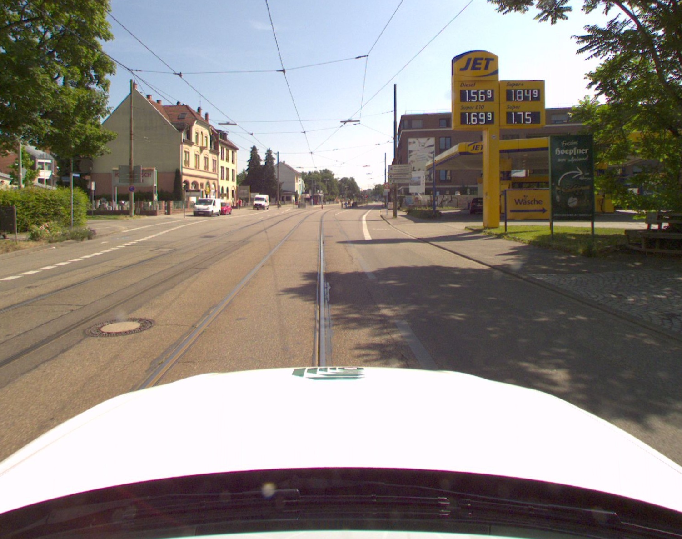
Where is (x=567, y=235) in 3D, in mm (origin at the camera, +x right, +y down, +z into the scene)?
(7410, -1172, 14864)

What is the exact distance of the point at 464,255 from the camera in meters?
12.4

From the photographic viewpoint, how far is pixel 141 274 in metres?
8.88

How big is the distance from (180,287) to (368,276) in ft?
11.5

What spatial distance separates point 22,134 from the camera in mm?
13186

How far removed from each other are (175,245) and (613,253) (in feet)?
42.5

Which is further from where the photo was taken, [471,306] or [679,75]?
[679,75]

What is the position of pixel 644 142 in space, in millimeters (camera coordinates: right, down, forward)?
(10485, -4368, 15267)

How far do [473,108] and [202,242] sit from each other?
13.0 meters

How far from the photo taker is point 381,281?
27.2 feet

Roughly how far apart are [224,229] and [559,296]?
18.4m

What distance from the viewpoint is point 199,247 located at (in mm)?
14164

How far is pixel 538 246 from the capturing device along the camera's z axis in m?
13.5

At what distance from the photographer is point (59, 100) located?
41.0 feet

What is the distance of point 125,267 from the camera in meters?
9.88

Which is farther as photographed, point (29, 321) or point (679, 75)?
point (679, 75)

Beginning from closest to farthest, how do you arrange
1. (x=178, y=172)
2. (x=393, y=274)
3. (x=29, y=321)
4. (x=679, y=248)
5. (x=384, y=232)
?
(x=29, y=321)
(x=393, y=274)
(x=679, y=248)
(x=384, y=232)
(x=178, y=172)

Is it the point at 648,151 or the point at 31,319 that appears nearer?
the point at 31,319

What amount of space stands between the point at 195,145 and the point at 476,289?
196ft

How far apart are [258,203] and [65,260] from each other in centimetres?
6280

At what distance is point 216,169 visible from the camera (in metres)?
70.0

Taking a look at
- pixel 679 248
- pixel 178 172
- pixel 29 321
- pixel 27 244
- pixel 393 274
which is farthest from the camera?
pixel 178 172

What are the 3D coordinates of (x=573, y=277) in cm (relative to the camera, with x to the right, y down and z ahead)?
(435, 11, 864)
